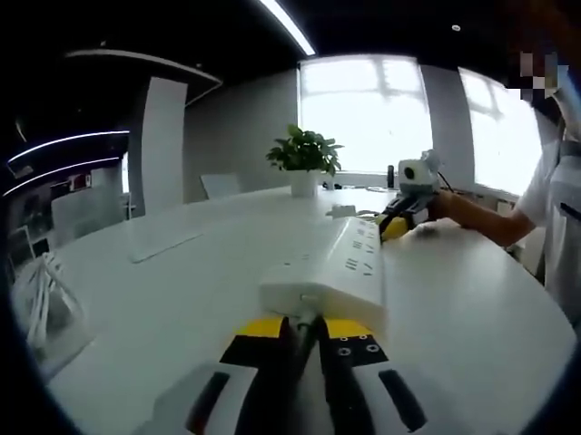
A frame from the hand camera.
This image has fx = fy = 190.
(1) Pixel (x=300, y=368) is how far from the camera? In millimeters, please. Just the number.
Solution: 79
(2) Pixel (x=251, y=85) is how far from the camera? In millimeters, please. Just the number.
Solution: 2240
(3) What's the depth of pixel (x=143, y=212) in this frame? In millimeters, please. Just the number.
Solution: 1849
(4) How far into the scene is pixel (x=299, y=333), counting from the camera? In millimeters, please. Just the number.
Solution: 98
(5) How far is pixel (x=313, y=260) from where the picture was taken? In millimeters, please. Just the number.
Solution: 134
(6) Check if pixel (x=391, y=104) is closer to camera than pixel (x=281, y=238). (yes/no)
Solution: No
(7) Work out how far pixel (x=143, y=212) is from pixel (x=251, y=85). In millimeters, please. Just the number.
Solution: 2339
